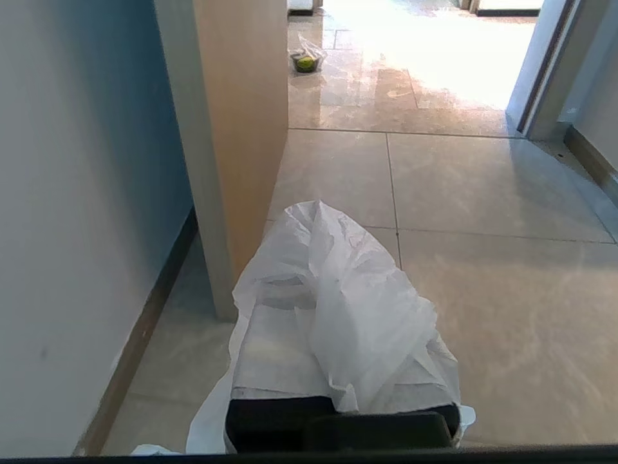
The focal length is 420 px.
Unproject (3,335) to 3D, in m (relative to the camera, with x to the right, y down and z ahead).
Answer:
(-0.398, 0.135, 0.509)

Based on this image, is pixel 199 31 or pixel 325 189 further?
pixel 325 189

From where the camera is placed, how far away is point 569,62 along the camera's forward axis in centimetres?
153.2

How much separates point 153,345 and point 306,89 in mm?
1534

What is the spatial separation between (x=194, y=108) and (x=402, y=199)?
2.916ft

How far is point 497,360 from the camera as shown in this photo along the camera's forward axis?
945mm

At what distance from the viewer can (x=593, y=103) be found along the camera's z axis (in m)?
1.565

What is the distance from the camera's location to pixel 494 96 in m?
2.036

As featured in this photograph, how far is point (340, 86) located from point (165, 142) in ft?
4.316

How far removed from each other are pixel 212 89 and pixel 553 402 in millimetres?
884

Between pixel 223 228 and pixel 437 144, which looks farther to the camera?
pixel 437 144

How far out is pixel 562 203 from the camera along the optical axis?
139.8cm

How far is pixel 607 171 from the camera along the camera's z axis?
1449mm

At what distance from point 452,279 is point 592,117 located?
3.002 ft

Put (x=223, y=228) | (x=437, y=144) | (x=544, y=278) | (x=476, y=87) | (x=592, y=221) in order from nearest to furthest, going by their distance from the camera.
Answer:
(x=223, y=228) → (x=544, y=278) → (x=592, y=221) → (x=437, y=144) → (x=476, y=87)

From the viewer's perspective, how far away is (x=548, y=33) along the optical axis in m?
1.573

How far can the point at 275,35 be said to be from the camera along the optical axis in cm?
123.9

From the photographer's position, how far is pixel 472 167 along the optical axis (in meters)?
1.553

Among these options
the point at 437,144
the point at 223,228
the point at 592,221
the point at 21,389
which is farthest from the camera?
the point at 437,144

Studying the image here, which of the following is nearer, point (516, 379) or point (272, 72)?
point (516, 379)

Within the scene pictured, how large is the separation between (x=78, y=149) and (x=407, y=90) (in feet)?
5.760

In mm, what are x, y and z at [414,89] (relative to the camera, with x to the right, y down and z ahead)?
(500, -685, 2086)

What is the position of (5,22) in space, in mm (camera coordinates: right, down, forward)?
(-370, -255, 481)
